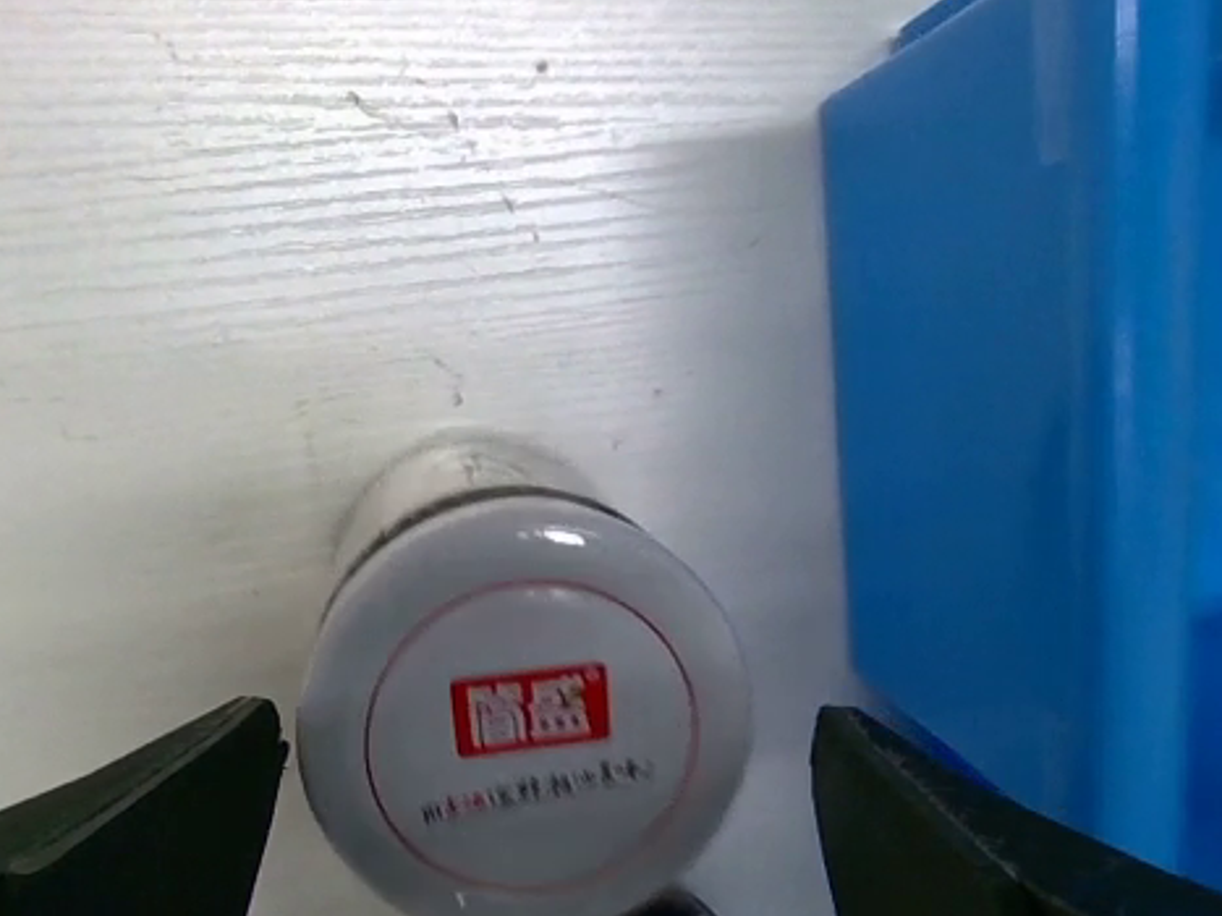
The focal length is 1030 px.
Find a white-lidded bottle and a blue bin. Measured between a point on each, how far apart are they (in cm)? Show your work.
White-lidded bottle: at (524, 721), depth ≈ 13.6 cm
Blue bin: at (1134, 286), depth ≈ 11.8 cm
Difference in the image plane ≈ 8.9 cm
Depth difference = 13.6 − 11.8 = 1.8 cm
Distance = √(difference in the image plane² + depth difference²) = √(8.9² + 1.8²) = 9.1 cm
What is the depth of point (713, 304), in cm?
22.0
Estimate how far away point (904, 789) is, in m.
0.108
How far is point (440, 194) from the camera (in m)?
0.205
